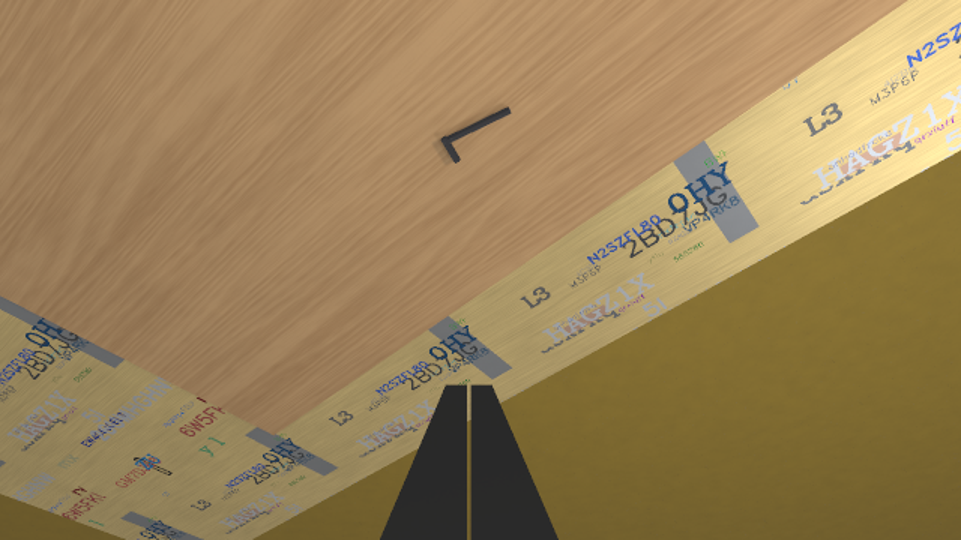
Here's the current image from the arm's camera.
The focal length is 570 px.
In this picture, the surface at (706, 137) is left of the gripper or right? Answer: Right
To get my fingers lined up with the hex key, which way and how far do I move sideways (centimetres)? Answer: Right 0.1 cm
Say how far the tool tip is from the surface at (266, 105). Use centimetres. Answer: 23.2 cm
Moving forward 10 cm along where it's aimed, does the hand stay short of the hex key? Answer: Yes
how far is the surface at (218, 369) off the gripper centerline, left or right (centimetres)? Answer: Left 19.8 cm
